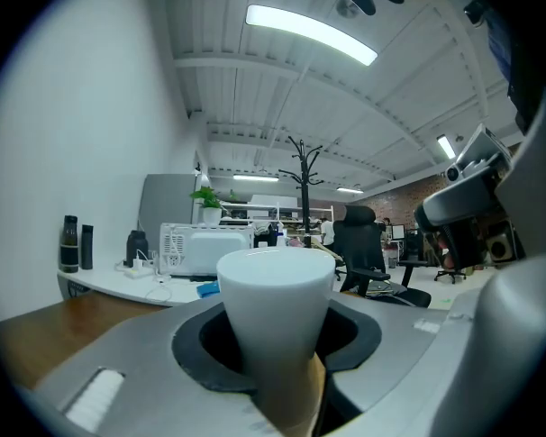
- Depth-wise, how much farther is the surface at <355, 200> than the bottle at <276, 301>? Use a full sentence. Don't guess: give 'NOT_FOUND' if it isn't shown.
- Taking the bottle at <276, 301> as the reference, the surface at <355, 200> is farther away by 4223 mm.
